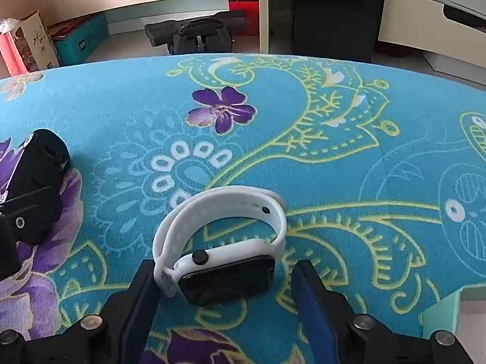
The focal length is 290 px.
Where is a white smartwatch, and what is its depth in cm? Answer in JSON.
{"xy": [239, 268], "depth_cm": 10.0}
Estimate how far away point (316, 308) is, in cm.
8.0
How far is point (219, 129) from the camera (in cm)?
17.4
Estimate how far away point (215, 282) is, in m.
0.102
